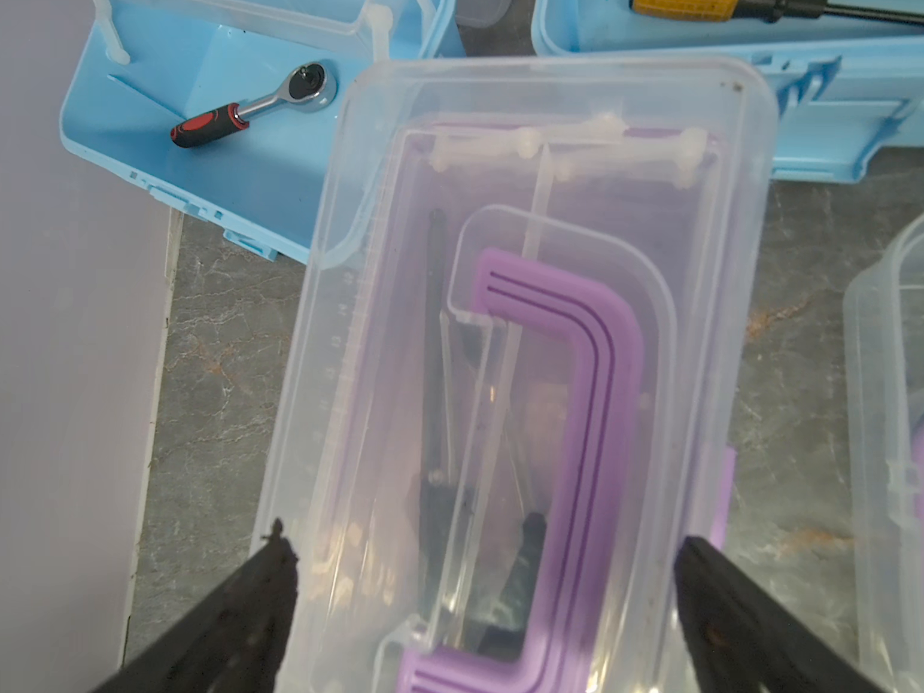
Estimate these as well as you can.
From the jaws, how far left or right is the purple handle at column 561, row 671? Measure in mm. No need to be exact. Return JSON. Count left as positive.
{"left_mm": -23}
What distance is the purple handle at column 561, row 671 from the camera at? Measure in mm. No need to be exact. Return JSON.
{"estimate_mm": 107}
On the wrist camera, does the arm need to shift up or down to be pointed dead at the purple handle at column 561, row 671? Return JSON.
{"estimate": "down"}
